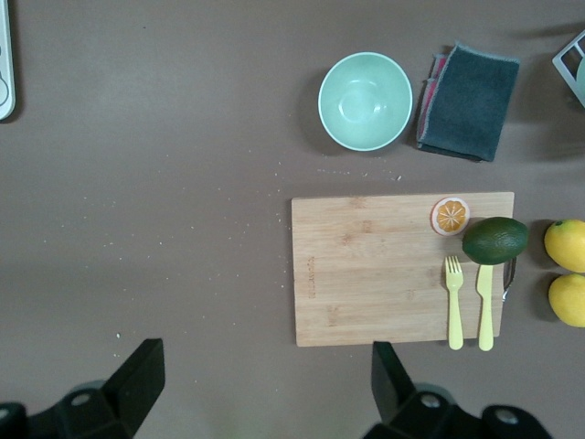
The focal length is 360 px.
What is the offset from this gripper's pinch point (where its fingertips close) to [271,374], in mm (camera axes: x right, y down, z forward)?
(-29, 195, 421)

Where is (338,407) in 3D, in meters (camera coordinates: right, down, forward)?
(0.075, 0.319, 0.602)

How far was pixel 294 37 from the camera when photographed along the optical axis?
0.47 metres

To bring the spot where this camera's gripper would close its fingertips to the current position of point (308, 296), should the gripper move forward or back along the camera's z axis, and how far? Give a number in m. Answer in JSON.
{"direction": "forward", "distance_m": 0.377}

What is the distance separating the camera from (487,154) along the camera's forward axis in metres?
0.49

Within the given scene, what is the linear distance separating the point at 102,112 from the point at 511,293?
2.212ft

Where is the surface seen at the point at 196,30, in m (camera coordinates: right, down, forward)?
(-0.131, -0.255, 0.470)

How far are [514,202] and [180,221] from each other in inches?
19.75

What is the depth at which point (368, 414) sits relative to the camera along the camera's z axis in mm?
607

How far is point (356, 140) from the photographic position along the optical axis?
18.83 inches

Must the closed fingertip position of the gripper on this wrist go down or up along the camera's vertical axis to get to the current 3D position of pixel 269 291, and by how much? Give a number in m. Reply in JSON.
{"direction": "down", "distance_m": 0.050}

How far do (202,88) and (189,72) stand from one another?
0.03 metres

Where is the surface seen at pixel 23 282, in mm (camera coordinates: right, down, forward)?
(-416, 94, 537)

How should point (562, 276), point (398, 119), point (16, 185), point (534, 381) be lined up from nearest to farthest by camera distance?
point (398, 119) → point (16, 185) → point (562, 276) → point (534, 381)

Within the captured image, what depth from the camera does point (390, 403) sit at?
118mm

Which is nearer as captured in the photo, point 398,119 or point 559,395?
point 398,119

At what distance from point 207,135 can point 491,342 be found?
1.777 feet

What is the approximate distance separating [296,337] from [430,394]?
18.54 inches

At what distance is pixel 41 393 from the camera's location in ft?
1.90

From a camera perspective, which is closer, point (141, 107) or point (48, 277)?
point (141, 107)

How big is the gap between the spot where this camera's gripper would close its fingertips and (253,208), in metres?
0.37

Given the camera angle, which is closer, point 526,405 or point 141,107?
point 141,107

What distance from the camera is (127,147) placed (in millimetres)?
500

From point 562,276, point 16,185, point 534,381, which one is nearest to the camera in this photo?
point 16,185

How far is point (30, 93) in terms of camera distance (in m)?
0.48

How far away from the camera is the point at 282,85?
0.49 m

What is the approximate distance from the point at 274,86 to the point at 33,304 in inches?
19.53
